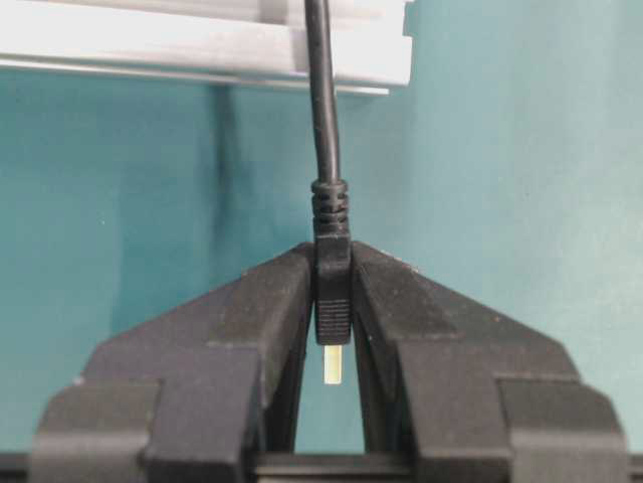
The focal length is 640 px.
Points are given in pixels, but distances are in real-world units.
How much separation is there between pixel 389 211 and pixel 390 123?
0.025 m

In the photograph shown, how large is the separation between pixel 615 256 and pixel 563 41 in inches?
2.57

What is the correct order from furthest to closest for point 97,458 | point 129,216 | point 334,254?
point 129,216 → point 334,254 → point 97,458

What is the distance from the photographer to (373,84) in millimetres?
150

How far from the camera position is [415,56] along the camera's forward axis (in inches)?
6.96

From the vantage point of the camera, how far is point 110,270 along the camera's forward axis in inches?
6.76

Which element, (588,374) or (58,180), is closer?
(58,180)

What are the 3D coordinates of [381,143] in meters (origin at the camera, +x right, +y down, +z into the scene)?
(0.020, -0.026, 0.178)

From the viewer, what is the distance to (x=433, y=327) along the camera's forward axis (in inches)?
3.43

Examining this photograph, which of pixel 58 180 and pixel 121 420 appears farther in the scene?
pixel 58 180

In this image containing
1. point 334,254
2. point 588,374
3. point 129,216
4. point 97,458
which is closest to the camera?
point 97,458

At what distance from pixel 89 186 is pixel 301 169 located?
0.057 meters

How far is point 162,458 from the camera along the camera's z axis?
0.062m

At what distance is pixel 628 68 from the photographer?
18.6 cm

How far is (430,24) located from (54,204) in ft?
0.370

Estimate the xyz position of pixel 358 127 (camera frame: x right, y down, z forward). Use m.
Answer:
(0.013, -0.030, 0.176)

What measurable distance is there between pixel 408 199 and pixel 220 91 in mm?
60

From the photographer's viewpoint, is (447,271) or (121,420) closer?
(121,420)

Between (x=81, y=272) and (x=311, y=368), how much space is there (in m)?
0.069

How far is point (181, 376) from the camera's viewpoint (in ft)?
0.241

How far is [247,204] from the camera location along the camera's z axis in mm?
175

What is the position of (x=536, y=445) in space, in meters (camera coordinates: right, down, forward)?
(0.022, 0.021, 0.063)

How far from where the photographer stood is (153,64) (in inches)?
5.67
